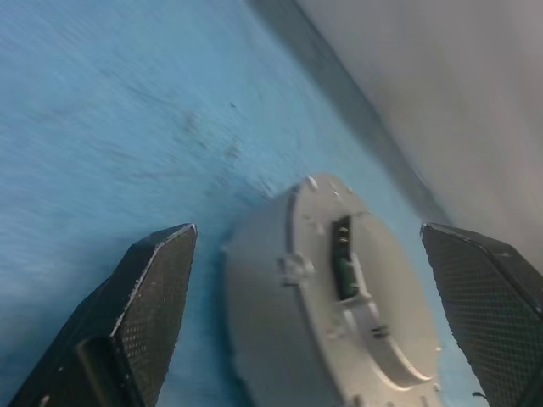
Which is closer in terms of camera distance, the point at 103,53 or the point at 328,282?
the point at 328,282

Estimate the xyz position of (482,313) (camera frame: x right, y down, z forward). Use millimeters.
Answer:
(47, 25, 75)

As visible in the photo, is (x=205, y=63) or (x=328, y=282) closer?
(x=328, y=282)

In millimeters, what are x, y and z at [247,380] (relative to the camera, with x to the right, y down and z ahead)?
(-8, 53, 99)

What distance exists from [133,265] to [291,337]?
1.78 inches

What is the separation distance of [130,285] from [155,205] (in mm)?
49

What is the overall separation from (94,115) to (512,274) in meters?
0.123

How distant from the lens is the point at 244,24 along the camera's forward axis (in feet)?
0.874

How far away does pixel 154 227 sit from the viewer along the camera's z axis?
107mm

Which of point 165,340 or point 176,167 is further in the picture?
point 176,167

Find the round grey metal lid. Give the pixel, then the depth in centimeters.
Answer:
(356, 297), 10.0 centimeters

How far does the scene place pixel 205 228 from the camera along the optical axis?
0.127m

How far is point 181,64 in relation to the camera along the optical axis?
6.54 inches

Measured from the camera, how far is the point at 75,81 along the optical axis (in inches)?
4.31

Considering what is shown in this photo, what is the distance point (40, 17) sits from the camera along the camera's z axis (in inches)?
4.37

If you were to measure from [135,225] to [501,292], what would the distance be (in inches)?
3.77

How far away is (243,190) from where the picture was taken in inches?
6.24

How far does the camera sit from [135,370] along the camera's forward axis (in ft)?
0.204
